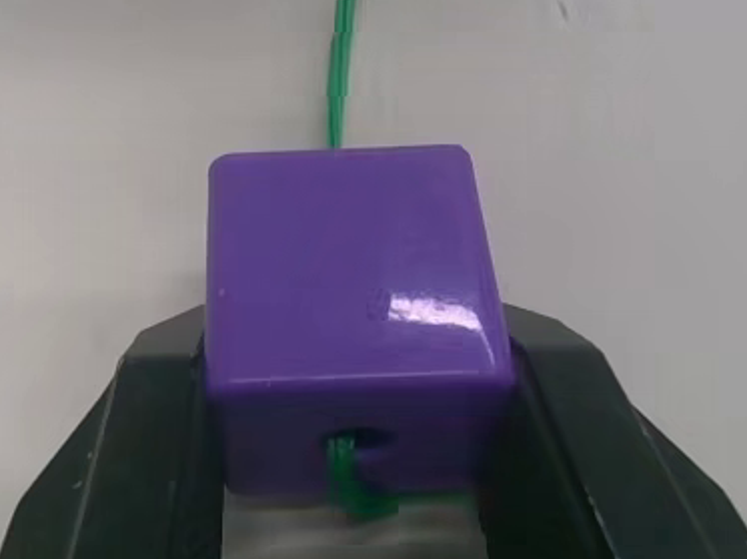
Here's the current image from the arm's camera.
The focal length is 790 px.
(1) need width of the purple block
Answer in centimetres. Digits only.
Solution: 2.8
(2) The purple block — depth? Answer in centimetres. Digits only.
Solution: 7.5
